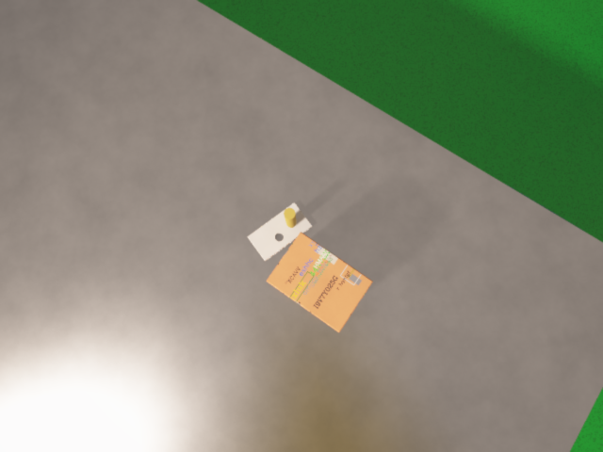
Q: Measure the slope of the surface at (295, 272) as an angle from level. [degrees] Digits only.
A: 0
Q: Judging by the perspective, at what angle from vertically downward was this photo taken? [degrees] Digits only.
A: 8
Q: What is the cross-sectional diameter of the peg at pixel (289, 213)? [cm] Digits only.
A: 1.3
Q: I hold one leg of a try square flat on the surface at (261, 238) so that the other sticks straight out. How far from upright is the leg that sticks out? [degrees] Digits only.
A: 0
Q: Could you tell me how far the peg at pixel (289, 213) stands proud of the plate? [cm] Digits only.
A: 6.6
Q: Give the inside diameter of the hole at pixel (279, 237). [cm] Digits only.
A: 1.1
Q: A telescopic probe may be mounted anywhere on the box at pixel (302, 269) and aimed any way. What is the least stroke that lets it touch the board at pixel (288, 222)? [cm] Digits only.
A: 1.1
